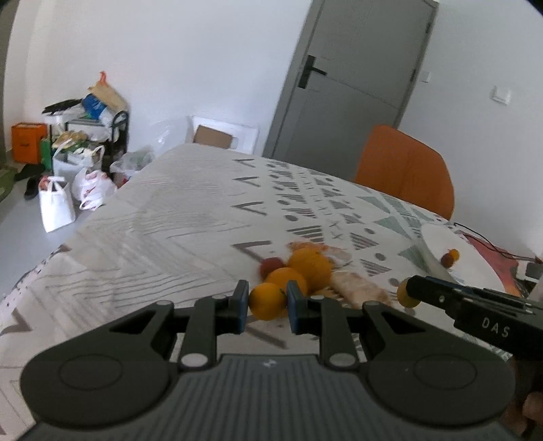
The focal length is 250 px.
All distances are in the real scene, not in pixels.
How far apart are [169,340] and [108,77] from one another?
199.5 cm

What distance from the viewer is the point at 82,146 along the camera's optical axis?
123.2 cm

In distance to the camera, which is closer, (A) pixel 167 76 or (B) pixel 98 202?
(B) pixel 98 202

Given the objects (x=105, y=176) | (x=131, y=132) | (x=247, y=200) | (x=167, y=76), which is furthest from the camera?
(x=131, y=132)

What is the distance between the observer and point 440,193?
0.807m

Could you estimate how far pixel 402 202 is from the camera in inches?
22.41

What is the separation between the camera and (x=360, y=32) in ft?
4.078

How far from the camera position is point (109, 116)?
1270 millimetres

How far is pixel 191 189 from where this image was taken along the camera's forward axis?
0.328 metres

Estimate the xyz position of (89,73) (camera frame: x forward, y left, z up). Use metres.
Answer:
(1.243, 1.335, 1.139)

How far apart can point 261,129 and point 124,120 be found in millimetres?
971

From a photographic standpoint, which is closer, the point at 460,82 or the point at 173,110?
the point at 460,82

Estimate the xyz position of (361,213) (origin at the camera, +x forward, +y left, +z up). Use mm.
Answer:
(419, -159, 23)

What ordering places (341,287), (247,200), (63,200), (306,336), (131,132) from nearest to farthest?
1. (306,336)
2. (341,287)
3. (247,200)
4. (63,200)
5. (131,132)

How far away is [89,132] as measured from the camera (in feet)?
4.408

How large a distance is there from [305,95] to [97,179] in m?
1.392

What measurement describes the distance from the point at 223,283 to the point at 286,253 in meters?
0.084

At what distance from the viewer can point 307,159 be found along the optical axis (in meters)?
1.751

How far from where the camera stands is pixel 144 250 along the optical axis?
212mm

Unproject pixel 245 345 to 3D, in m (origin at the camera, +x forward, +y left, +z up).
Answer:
(0.169, 0.018, -0.086)

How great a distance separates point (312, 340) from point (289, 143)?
164.2cm

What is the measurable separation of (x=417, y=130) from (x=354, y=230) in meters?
1.519

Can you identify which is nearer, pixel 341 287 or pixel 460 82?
pixel 341 287
